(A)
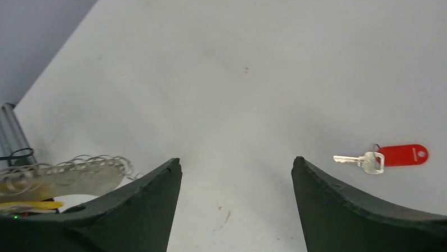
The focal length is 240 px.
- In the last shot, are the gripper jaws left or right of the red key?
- Left.
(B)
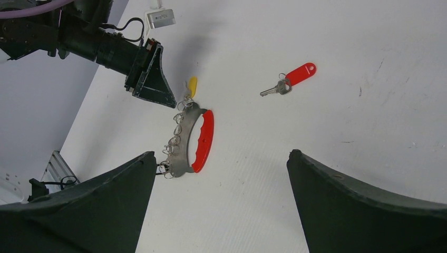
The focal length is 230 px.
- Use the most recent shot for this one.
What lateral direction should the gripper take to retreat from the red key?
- Left.
